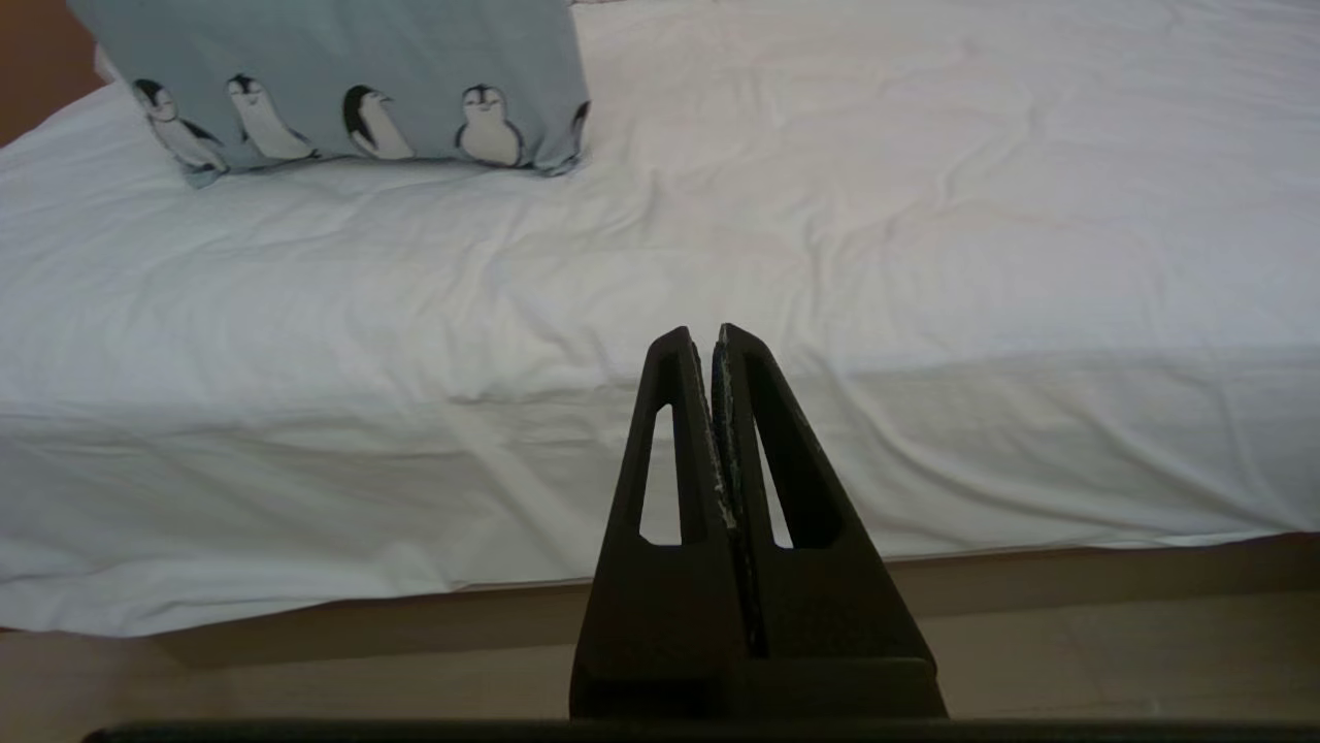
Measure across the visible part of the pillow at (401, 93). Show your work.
Real span: about 46.3 cm
Edges: (131, 93), (588, 93)
Span in the image = 588 - 131 = 457 px
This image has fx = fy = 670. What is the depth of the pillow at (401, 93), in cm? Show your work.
Distance = focal length * real span / span in the image = 670 * 46.3 / 457 = 67.9 cm
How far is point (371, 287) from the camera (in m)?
0.58
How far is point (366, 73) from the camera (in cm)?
62.5
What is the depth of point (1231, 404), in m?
0.54
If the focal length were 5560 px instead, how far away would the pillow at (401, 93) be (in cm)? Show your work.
Distance = focal length * real span / span in the image = 5560 * 46.3 / 457 = 563.3 cm
